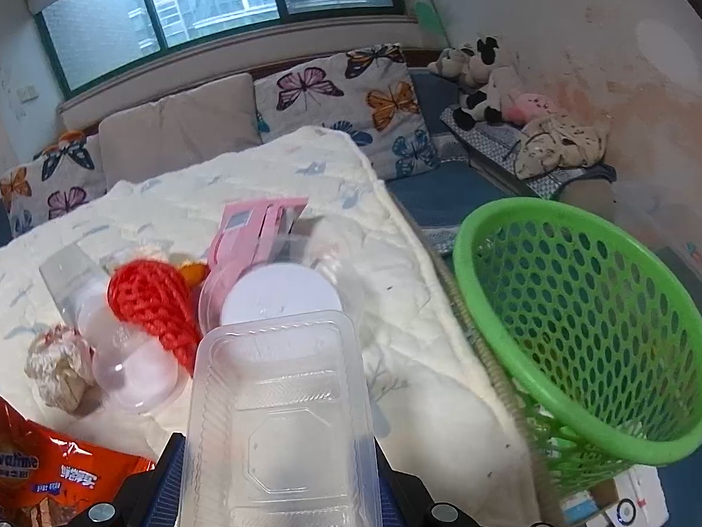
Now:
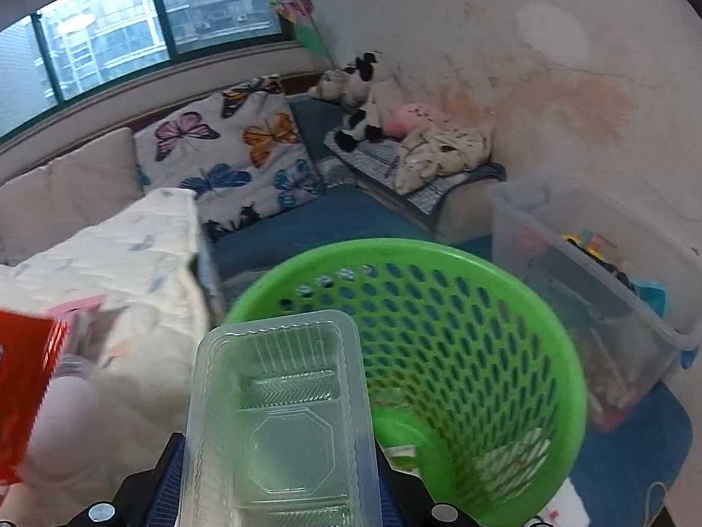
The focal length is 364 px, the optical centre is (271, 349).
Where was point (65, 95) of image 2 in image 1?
[169, 42]
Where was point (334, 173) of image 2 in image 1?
[448, 149]
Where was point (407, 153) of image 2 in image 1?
[528, 139]
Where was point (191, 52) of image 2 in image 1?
[303, 14]
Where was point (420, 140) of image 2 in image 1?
[540, 130]
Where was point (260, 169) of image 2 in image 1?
[381, 133]
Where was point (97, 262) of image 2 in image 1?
[257, 180]
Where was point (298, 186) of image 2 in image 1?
[416, 155]
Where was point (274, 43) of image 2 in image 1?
[387, 15]
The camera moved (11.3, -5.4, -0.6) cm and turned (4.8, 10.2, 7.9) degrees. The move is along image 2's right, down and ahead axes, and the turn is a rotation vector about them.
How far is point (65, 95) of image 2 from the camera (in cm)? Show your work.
Same point in image 1: (169, 42)
Lens distortion: too large to triangulate
Estimated depth: about 141.3 cm
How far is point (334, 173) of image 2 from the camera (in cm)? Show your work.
Same point in image 1: (448, 149)
Lens distortion: too large to triangulate
Estimated depth: about 123.6 cm
